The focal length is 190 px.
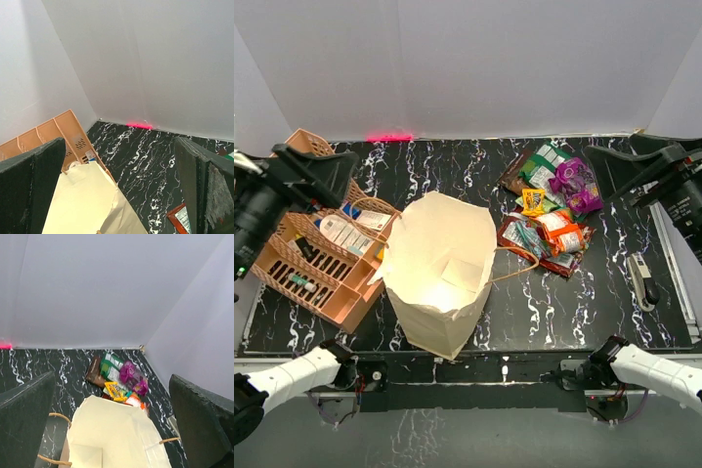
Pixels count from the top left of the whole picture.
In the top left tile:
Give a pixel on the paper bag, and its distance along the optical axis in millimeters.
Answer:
(86, 204), 435 millimeters

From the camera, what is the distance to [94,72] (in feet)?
3.334

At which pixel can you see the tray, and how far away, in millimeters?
(47, 133), 855 millimeters

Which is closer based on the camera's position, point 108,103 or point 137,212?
point 137,212

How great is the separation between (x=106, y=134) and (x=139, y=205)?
475 millimetres

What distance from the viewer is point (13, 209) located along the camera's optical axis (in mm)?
85

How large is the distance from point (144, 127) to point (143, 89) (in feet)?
0.739

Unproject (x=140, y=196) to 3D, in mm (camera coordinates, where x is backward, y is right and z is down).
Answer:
(-721, 90, 303)

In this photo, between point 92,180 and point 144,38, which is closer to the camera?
point 92,180

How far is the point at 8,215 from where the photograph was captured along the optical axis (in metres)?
0.081

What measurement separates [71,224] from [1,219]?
0.381 meters

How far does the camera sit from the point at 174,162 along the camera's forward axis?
79.5 centimetres

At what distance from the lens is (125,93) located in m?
0.990

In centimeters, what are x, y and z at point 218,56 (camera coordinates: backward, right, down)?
(-64.2, 35.4, -21.0)

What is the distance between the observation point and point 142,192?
28.89 inches

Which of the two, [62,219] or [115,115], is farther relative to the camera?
[115,115]

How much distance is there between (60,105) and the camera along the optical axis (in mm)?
1036

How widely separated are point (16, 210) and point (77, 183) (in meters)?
0.427

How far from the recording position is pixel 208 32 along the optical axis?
615mm
